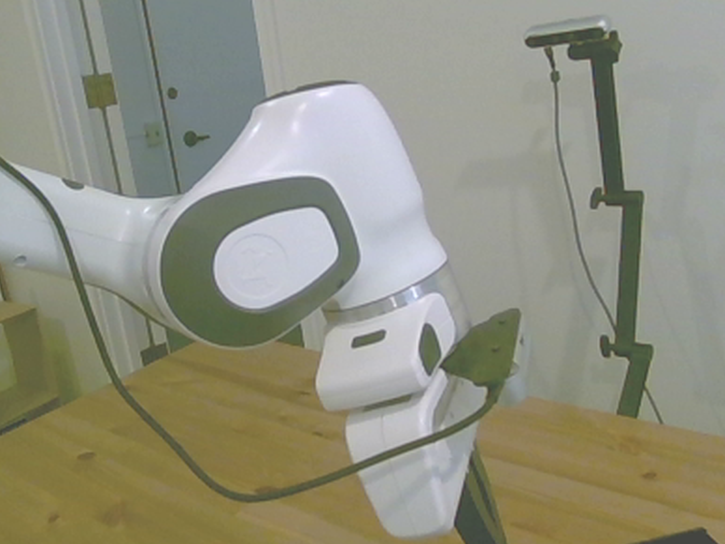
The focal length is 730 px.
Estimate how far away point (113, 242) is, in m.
0.473
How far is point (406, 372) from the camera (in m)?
0.386
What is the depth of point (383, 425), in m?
0.394
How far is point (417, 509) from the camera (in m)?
0.390
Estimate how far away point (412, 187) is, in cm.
43.3
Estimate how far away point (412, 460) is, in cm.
38.6
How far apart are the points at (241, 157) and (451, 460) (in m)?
0.211
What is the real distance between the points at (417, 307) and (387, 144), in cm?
9.6
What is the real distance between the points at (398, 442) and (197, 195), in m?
0.169
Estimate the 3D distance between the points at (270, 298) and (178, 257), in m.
0.051
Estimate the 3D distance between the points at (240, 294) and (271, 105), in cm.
11.3
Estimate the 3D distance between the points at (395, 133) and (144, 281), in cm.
16.8
